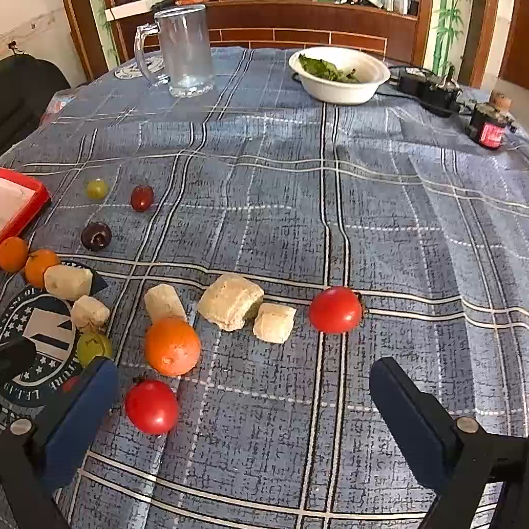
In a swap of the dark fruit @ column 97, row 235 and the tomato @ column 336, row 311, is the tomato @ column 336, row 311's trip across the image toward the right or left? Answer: left
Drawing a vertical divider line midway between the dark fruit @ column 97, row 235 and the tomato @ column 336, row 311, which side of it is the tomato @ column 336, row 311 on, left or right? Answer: right
